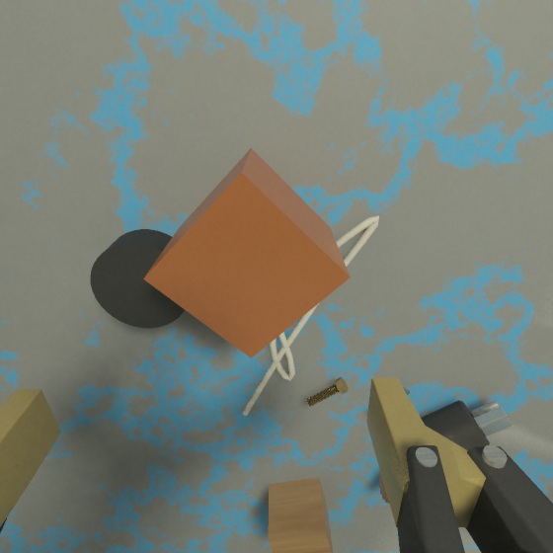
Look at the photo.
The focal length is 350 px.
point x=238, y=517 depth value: 12.6 inches
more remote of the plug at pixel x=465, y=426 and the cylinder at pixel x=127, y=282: the plug
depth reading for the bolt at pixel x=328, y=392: 9.4 inches
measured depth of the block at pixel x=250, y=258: 5.3 inches
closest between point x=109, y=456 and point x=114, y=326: point x=114, y=326
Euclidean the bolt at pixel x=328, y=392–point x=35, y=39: 9.6 inches
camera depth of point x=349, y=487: 11.8 inches
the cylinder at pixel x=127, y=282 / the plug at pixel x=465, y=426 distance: 8.9 inches
